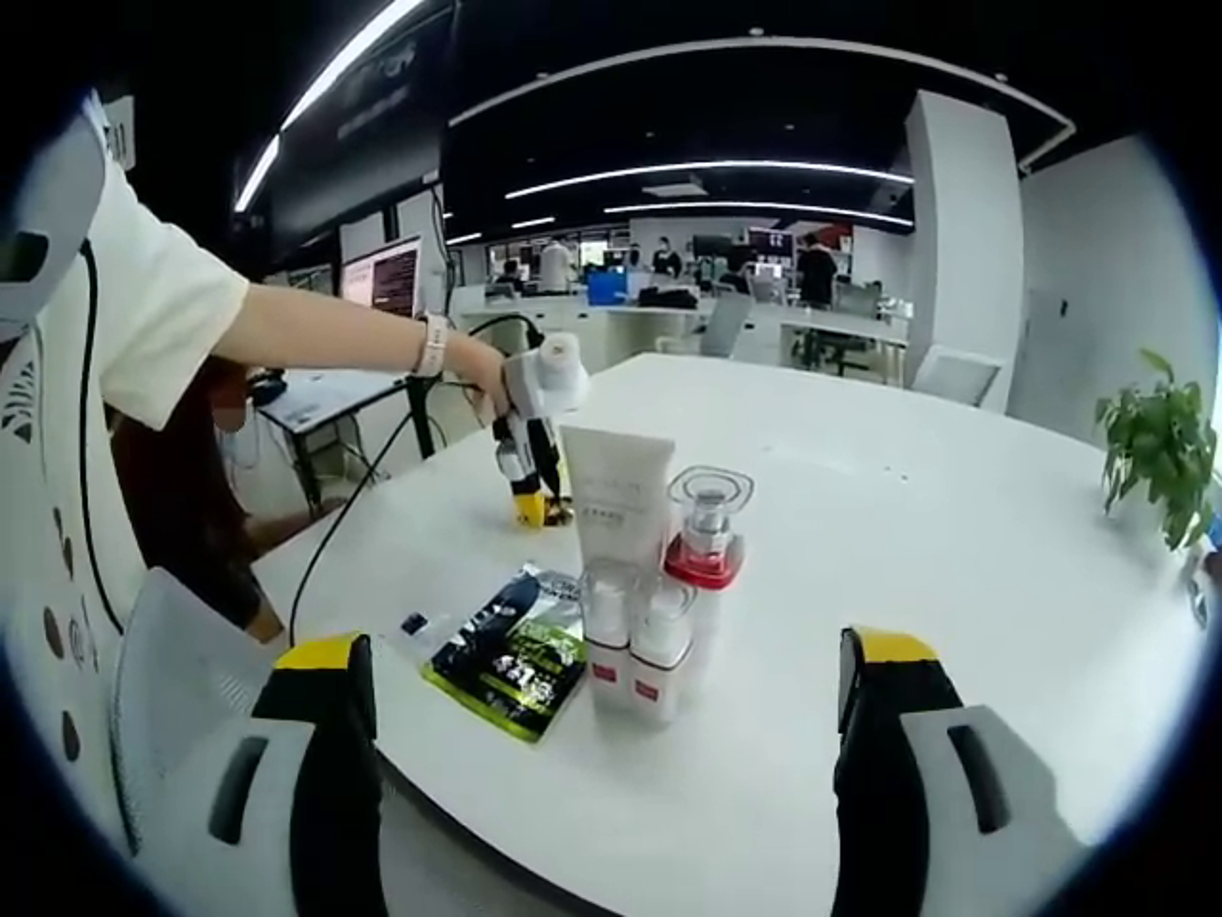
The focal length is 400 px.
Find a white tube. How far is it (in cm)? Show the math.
Pixel: (617, 469)
Edges: (573, 497), (669, 502)
Size in pixels = √((669 - 573)² + (502 - 497)²) = 96 px
Real size ≈ 5.2 cm
Depth = focal length × real size / size in pixels = 400 × 5.2 / 96 = 21.7 cm
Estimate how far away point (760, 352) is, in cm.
215.1
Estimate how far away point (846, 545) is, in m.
0.375
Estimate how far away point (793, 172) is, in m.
3.486
